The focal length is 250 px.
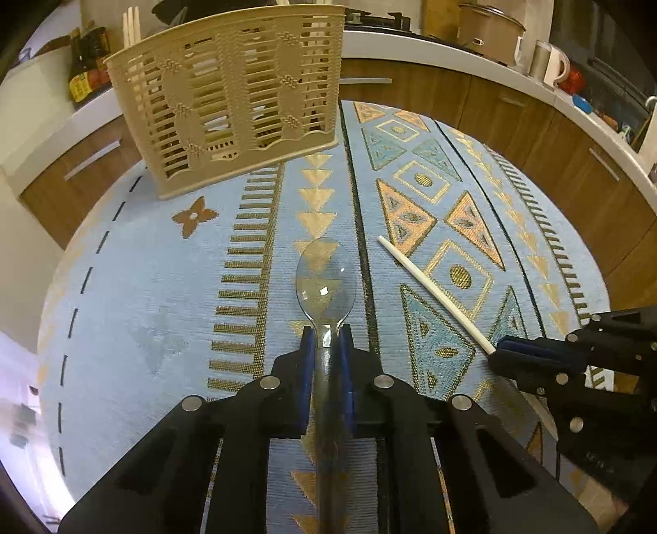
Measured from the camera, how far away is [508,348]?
11.3cm

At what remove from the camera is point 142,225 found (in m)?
0.176

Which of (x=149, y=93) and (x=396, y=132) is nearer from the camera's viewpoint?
(x=149, y=93)

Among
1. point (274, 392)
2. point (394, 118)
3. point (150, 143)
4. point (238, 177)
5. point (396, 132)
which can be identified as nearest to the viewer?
point (274, 392)

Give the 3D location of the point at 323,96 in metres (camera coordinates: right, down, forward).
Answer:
(-0.005, -0.155, 0.184)

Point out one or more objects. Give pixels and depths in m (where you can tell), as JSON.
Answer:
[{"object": "clear spoon", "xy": [325, 279]}, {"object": "blue patterned table", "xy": [144, 288], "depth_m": 0.145}, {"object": "slatted basket", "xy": [230, 95], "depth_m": 0.145}]

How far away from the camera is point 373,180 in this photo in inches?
8.09

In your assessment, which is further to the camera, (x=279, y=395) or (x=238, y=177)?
(x=238, y=177)

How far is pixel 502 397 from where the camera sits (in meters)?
0.112

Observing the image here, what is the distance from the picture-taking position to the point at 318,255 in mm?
162

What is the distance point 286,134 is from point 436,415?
0.227m

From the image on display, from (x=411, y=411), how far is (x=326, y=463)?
0.215 ft

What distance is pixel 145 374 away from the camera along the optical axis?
11.4 cm

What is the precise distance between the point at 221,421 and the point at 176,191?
0.206 m

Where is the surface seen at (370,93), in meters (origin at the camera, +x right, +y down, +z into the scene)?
(0.077, -0.332, 0.377)

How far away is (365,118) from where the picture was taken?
0.912 feet

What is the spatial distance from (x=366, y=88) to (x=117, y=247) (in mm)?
449

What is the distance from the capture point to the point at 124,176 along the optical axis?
22.2cm
